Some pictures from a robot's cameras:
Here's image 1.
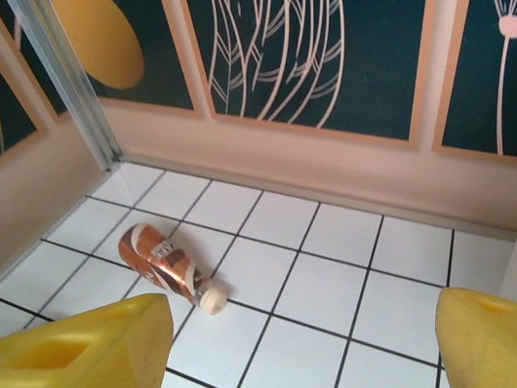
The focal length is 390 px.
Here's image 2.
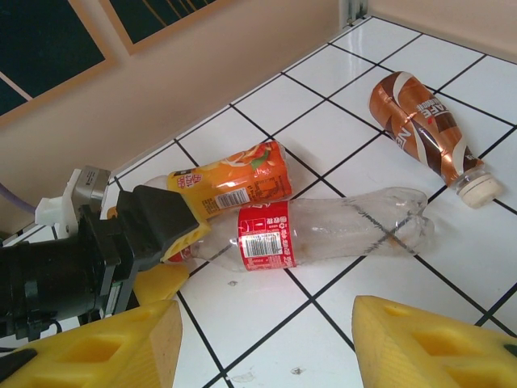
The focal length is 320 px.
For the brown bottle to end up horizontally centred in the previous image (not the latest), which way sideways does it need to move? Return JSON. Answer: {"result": "right"}
